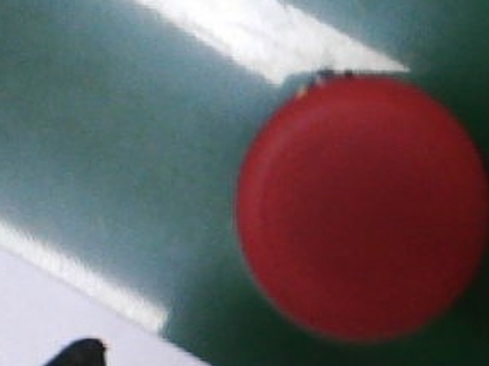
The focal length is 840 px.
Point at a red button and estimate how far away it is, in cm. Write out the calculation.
Pixel: (361, 212)
Endpoints: (362, 77), (362, 341)
Span in the image = 341 − 77 = 264 px
Actual span ≈ 4.4 cm
Distance from the camera = focal length × actual span ÷ span in the image = 840 × 4.4 ÷ 264 = 14.0 cm
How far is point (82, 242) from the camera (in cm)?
19.8
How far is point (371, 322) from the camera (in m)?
0.137
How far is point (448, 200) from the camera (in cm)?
13.7
